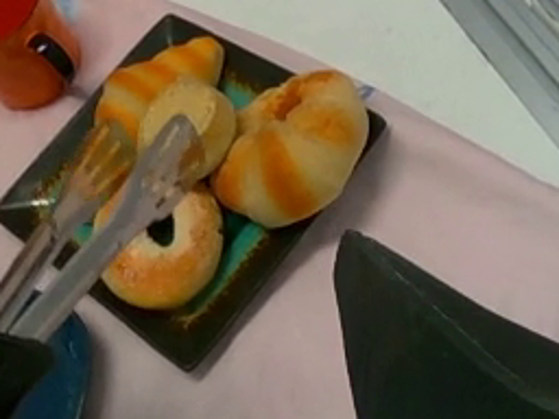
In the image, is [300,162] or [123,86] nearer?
[300,162]

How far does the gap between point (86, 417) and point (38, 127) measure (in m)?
0.242

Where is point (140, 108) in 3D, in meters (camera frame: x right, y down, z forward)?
(-0.094, -0.068, 0.568)

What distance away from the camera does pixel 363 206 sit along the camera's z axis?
1.830 feet

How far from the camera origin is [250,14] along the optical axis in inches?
26.15

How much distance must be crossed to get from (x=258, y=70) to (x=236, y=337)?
19.2cm

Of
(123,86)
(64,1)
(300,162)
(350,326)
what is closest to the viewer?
(350,326)

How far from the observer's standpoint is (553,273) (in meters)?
0.509

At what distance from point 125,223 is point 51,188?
0.174 meters

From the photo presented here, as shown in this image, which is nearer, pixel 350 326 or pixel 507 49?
pixel 350 326

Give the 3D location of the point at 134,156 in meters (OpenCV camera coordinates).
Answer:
(-0.096, -0.035, 0.559)

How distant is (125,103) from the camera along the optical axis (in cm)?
57.2

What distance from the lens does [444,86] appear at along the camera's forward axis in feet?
1.939

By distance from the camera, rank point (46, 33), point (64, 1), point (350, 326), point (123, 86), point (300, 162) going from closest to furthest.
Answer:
point (350, 326), point (300, 162), point (123, 86), point (46, 33), point (64, 1)

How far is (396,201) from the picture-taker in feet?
1.819

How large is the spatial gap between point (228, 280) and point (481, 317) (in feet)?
1.422

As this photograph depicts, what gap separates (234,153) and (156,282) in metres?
0.093

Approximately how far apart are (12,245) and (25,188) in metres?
0.043

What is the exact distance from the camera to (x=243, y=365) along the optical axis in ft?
1.718

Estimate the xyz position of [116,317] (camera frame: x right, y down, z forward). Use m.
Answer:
(-0.107, 0.071, 0.558)

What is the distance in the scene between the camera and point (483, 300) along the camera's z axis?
511 millimetres

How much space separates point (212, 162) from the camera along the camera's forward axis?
21.06 inches
